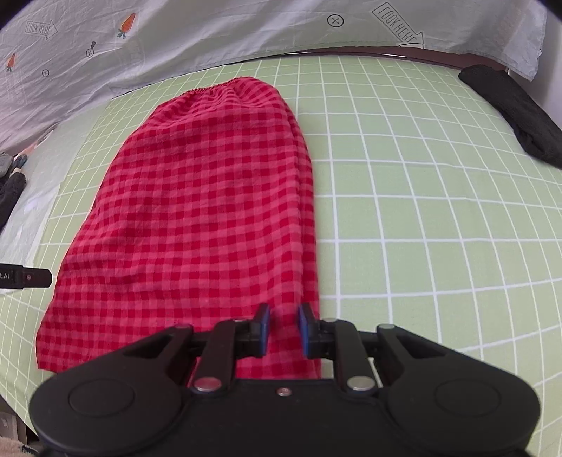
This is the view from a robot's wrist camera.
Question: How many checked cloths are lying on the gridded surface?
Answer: One

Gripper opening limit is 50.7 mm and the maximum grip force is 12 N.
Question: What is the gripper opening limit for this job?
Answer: The gripper opening limit is 50.7 mm.

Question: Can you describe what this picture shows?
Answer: A red and dark checked cloth lies partly folded on a pale green surface with a white grid, with black gripper fingers in the foreground.

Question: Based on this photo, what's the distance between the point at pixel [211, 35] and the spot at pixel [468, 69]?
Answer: Best guess: 53.1 cm.

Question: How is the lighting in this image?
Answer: Fairly bright and even

